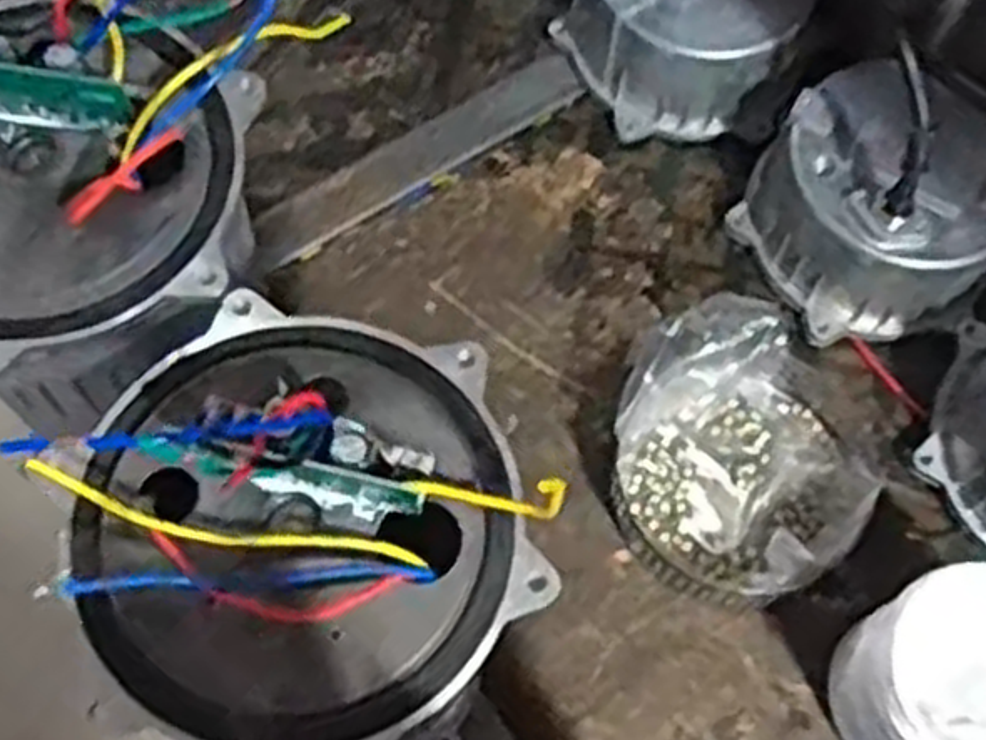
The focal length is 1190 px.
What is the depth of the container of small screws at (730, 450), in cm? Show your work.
Opposite edges: (748, 296), (748, 606)
Physical size ≈ 16.4 cm
Size in the image = 606 - 296 = 310 px
Depth = focal length * physical size / size in the image = 1190 * 16.4 / 310 = 63.0 cm
